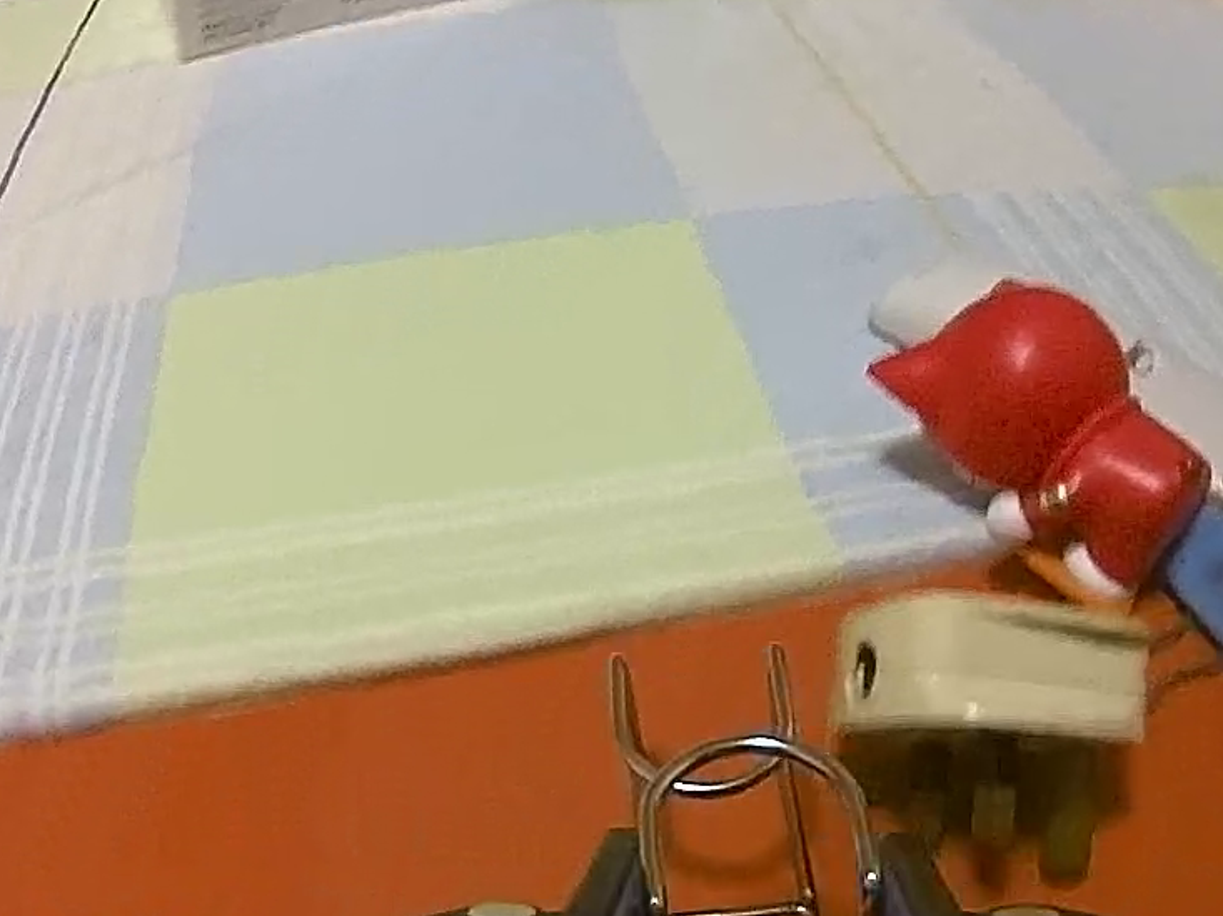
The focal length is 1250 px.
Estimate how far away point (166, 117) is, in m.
0.376
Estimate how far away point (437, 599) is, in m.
0.240
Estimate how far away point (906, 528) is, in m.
0.261
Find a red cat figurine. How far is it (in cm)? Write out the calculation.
Location: (1020, 389)
Edge pixels: (960, 312), (1154, 562)
Span in the image = √((1154 - 960)² + (562 - 312)²) = 316 px
True span ≈ 6.4 cm
Distance from the camera = focal length × true span / span in the image = 1250 × 6.4 / 316 = 25.3 cm
